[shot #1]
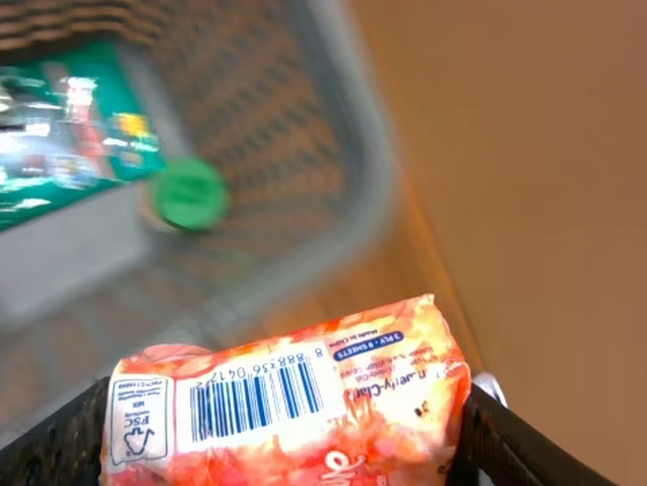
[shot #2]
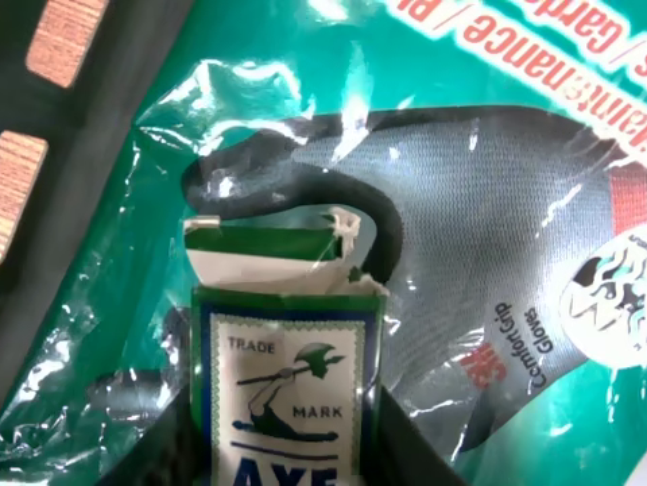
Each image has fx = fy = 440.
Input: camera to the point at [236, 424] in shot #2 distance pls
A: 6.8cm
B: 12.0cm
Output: A
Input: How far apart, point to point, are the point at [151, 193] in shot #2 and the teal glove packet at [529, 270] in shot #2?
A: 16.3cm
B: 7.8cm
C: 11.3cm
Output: B
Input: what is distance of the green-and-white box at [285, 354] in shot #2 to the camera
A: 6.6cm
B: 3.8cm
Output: A
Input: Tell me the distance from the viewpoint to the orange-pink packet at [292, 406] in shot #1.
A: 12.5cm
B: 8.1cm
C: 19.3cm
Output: B
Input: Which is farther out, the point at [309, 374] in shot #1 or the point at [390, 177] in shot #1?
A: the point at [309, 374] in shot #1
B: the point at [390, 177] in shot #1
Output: B
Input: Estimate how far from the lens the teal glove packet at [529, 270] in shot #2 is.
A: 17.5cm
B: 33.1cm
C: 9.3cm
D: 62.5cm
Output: C
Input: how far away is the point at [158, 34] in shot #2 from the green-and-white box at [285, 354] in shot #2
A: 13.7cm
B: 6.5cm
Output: B
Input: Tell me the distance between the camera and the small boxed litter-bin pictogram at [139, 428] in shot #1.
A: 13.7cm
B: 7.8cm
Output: B
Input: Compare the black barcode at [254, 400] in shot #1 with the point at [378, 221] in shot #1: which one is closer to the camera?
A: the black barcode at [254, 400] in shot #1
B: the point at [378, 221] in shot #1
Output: A
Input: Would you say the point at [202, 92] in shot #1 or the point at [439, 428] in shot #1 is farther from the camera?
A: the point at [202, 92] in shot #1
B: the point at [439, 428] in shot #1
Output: A
